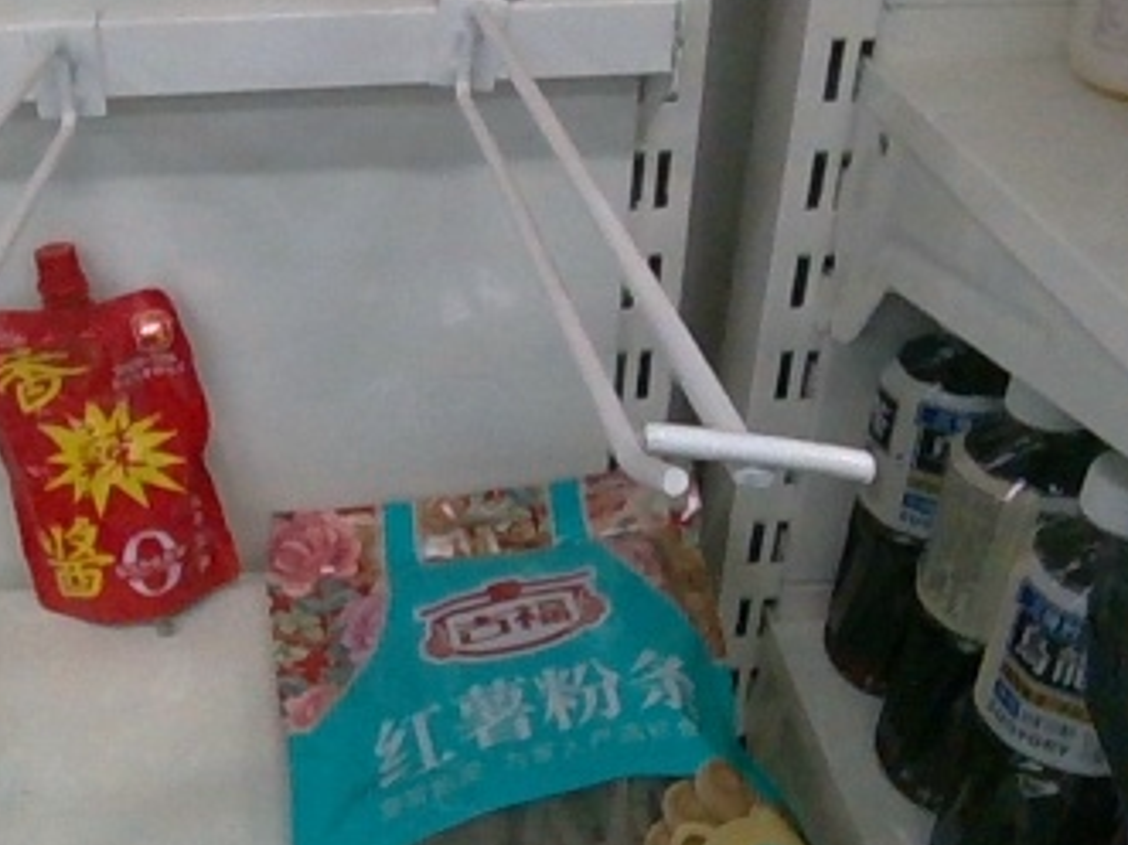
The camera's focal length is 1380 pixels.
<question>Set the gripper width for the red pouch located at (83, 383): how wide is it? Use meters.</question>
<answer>0.090 m</answer>
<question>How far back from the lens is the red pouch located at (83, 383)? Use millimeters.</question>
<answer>576 mm</answer>
